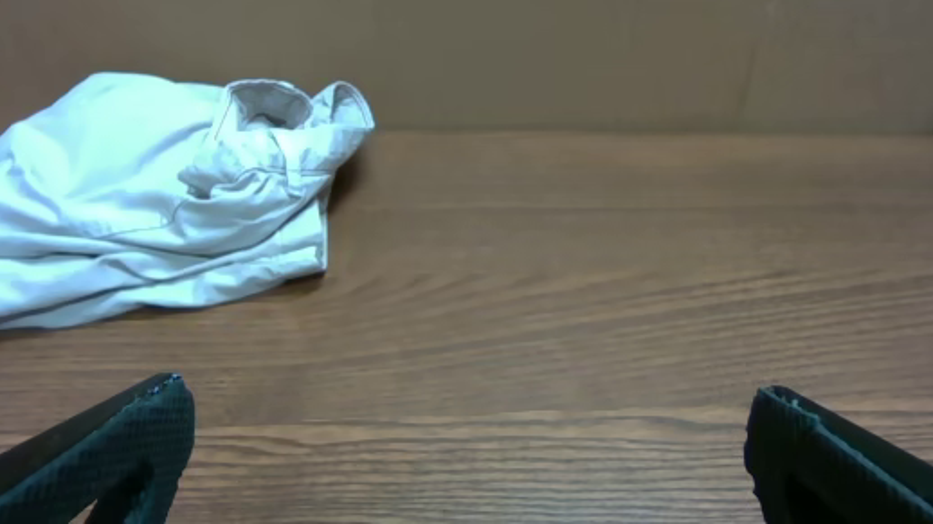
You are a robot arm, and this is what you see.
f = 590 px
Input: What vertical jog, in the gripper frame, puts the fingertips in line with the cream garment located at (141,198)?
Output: down 0.093 m
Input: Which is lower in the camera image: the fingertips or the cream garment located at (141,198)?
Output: the fingertips
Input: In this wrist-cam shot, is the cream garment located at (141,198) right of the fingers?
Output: no
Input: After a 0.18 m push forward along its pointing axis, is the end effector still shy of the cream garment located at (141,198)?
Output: yes
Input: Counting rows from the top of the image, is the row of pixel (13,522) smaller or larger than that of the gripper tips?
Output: larger
